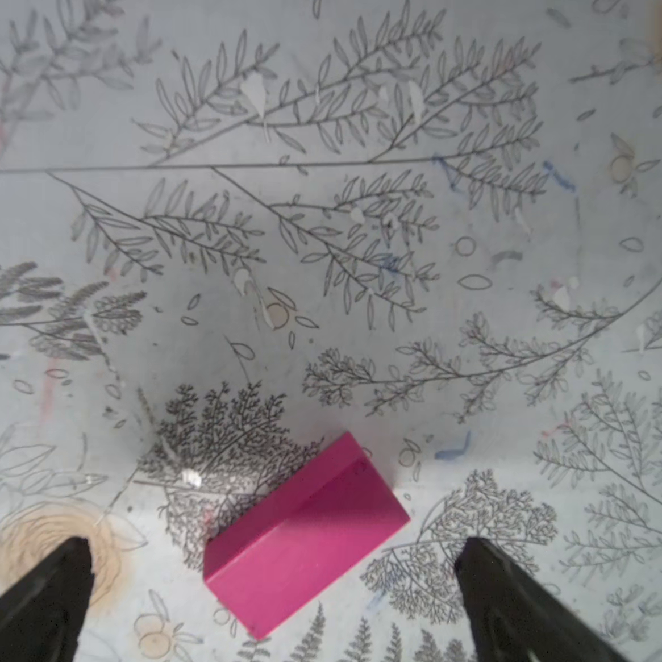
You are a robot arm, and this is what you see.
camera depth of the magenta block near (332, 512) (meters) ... 0.115
